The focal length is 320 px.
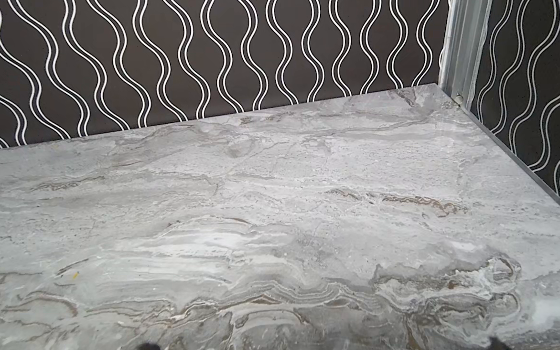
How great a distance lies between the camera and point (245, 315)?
0.224m

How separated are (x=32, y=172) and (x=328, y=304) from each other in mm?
372

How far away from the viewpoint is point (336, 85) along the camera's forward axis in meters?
0.472

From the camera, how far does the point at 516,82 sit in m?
0.352

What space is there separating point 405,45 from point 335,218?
0.979 feet

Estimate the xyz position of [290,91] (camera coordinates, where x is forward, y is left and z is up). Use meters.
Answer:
(0.475, -0.018, 0.115)

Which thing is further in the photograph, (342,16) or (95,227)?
(342,16)

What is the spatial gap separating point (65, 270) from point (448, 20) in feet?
1.668

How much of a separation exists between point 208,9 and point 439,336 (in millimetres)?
414

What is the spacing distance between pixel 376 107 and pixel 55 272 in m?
0.364

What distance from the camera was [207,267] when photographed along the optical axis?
261mm

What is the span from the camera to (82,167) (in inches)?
15.75

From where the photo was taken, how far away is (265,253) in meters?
0.262

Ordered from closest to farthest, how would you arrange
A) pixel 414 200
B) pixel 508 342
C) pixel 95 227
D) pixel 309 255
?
pixel 508 342 → pixel 309 255 → pixel 414 200 → pixel 95 227

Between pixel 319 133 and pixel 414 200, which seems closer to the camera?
pixel 414 200

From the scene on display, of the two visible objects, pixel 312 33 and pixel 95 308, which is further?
pixel 312 33

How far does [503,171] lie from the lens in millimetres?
283

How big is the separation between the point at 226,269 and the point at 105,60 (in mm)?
335

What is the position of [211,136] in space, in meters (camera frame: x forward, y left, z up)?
(0.411, 0.079, 0.043)

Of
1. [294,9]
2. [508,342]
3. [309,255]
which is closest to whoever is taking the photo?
[508,342]

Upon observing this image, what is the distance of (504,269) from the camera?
0.688 feet

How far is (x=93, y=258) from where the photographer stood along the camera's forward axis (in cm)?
29.0

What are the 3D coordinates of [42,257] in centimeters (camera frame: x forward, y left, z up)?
(30.0, 19.4, -6.5)
